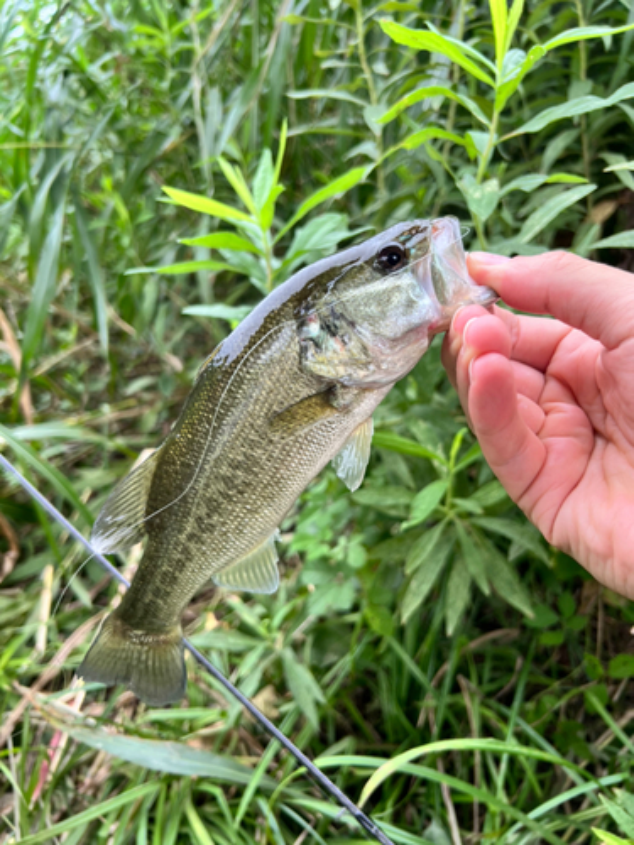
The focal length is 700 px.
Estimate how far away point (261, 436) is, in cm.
25.8
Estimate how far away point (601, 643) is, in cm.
37.6
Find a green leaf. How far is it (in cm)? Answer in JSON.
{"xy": [153, 751], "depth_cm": 34.8}
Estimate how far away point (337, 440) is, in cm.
26.5
